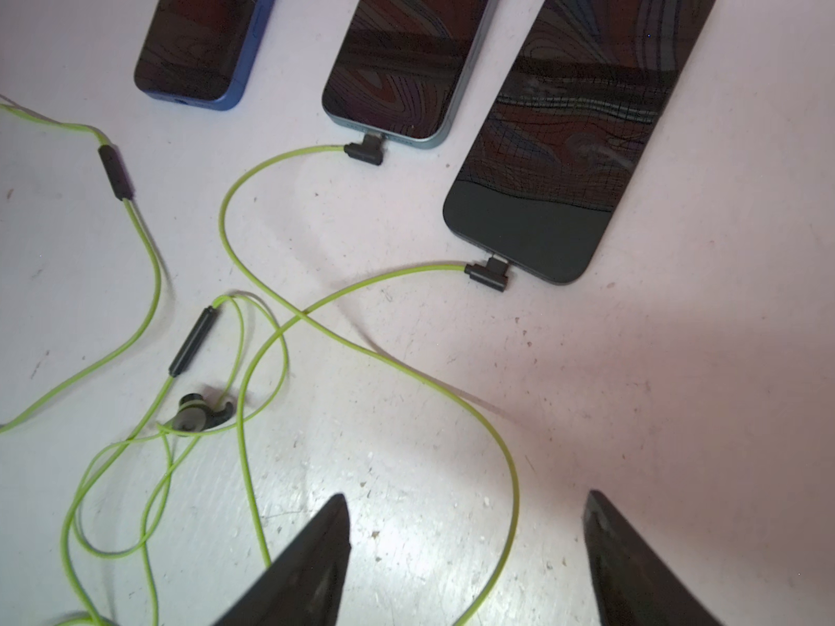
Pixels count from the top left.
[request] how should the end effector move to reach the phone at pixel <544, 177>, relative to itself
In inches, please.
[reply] 1.3 inches right / 2.7 inches up / 4.2 inches forward
